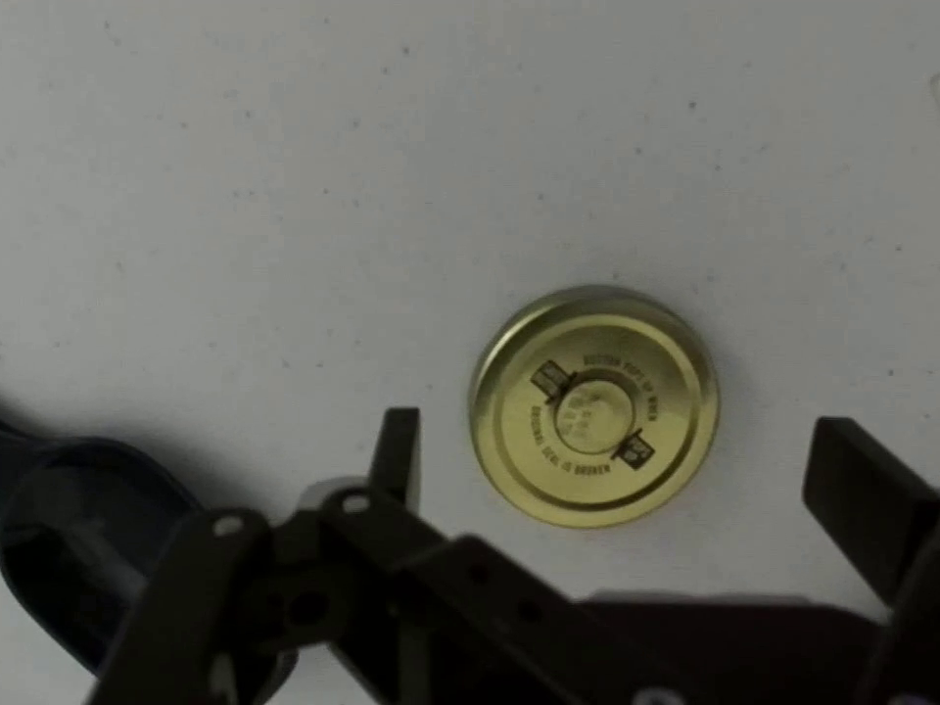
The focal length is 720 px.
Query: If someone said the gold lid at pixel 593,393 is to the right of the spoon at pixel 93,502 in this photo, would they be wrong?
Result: no
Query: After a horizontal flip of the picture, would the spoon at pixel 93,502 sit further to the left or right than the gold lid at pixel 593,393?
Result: right
